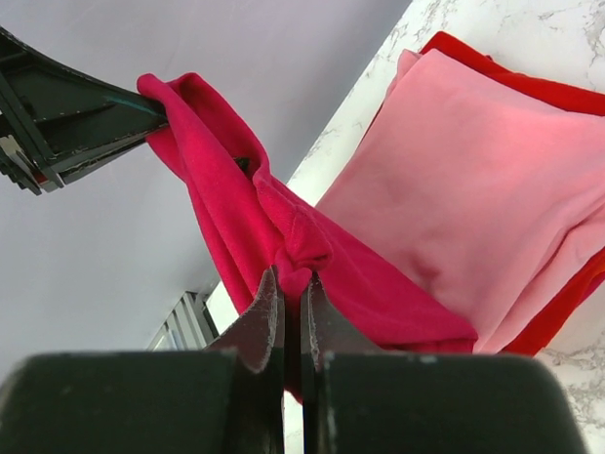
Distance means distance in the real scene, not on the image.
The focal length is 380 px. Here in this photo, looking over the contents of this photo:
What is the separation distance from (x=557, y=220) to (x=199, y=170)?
0.688 feet

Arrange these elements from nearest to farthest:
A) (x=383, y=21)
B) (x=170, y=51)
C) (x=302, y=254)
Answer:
(x=302, y=254)
(x=170, y=51)
(x=383, y=21)

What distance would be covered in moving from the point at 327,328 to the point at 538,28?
1.363ft

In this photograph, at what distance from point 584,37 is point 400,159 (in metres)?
0.20

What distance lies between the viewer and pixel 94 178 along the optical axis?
479 mm

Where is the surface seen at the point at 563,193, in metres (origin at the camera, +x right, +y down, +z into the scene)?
(0.160, -0.020, 0.233)

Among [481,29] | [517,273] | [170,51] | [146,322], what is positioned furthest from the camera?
[146,322]

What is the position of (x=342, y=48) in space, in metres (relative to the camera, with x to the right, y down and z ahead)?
(0.058, -0.256, 0.543)

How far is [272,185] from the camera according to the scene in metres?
0.17

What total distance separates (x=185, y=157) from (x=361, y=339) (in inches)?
5.74

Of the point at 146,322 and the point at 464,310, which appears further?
the point at 146,322

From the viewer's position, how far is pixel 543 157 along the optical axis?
25.3 centimetres

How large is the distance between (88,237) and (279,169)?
29.5 cm

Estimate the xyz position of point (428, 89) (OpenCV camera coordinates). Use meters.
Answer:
(0.110, -0.120, 0.332)

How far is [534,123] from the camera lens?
0.26 metres

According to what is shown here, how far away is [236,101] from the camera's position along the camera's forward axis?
513mm

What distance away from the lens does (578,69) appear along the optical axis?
0.33 meters

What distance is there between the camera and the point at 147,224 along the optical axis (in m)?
0.56

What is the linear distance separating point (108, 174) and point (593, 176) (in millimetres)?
496

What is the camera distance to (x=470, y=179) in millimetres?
289

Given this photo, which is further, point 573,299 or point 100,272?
point 100,272

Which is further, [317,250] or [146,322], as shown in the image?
[146,322]

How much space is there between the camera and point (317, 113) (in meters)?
0.59
